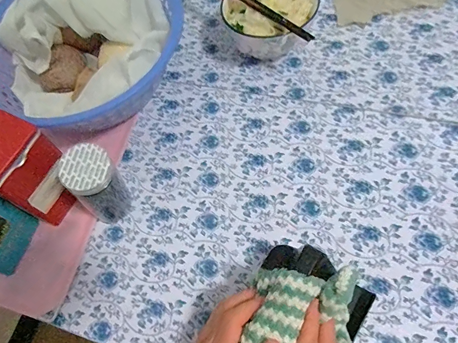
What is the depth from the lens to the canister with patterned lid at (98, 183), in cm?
40.1
